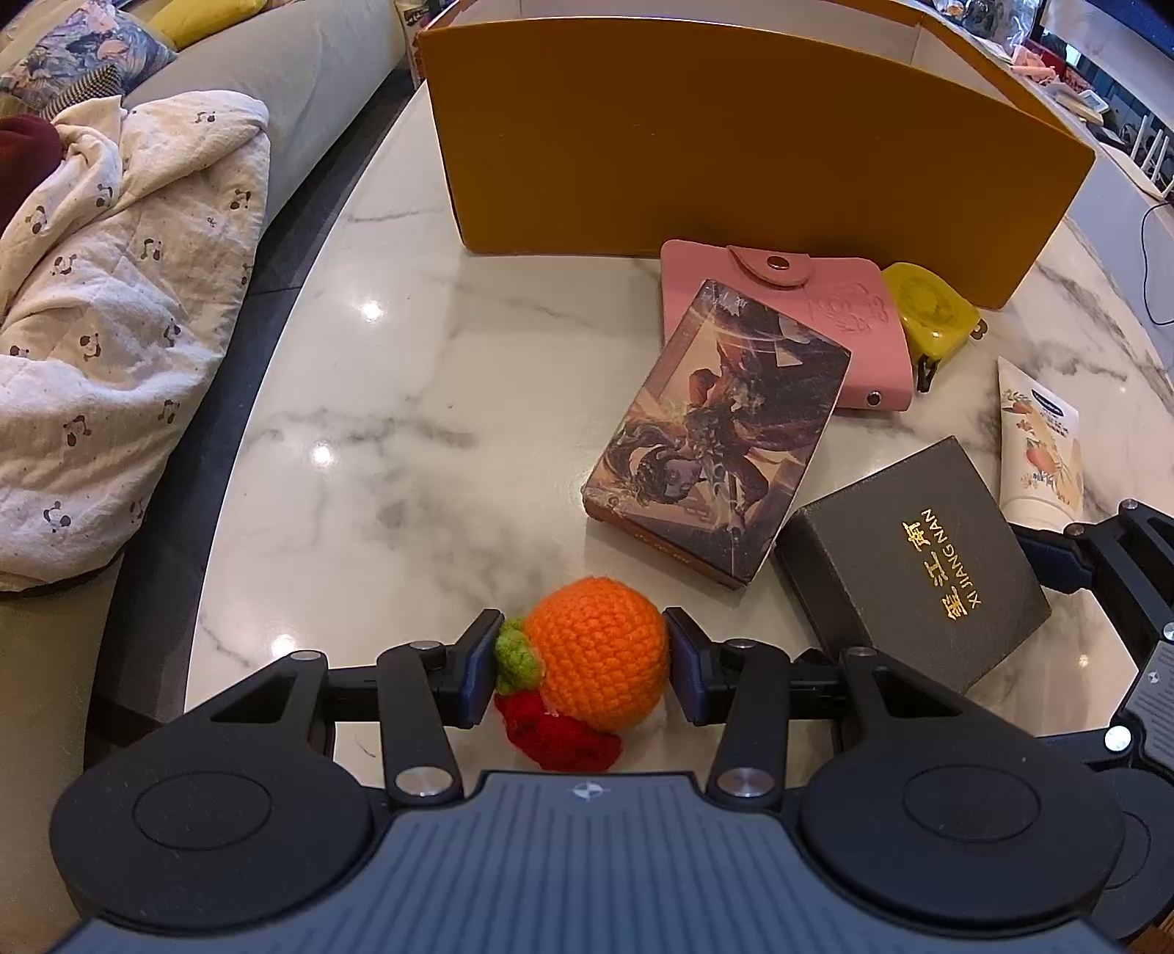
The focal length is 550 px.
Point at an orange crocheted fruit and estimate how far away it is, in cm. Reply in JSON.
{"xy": [601, 641], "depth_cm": 12.2}
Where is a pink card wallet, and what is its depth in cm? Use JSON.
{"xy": [841, 299], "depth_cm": 19.8}
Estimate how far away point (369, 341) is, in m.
0.222
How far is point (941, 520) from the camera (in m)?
0.142
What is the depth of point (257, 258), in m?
0.847
